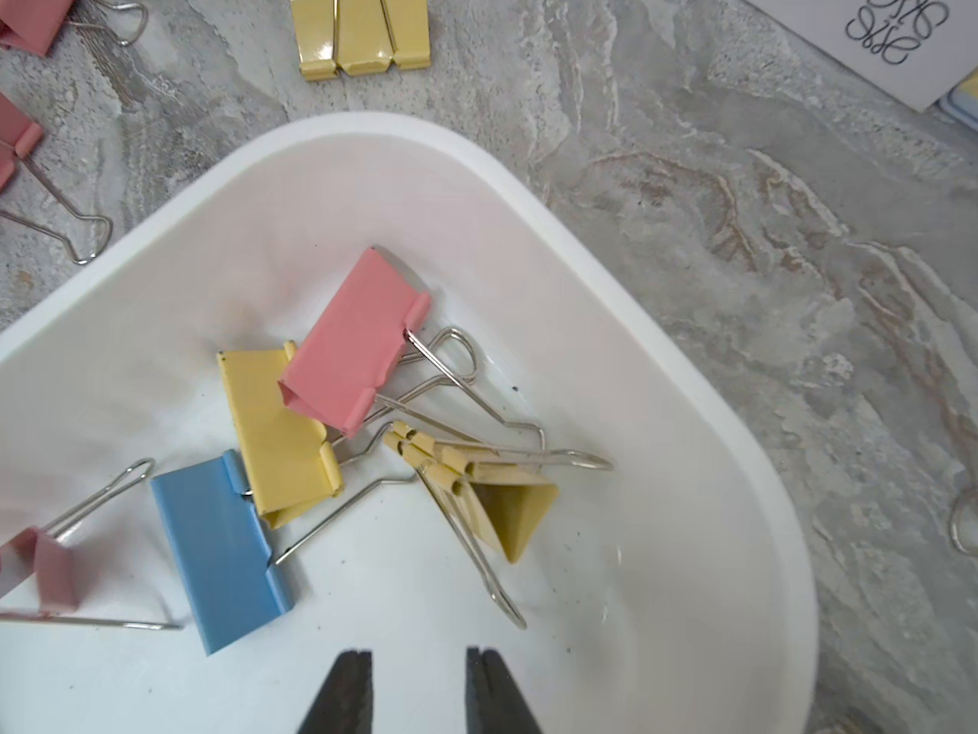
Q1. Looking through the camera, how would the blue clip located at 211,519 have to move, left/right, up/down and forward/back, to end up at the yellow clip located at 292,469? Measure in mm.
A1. right 27, then up 15, then back 7

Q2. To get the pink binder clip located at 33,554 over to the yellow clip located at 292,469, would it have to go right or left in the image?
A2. right

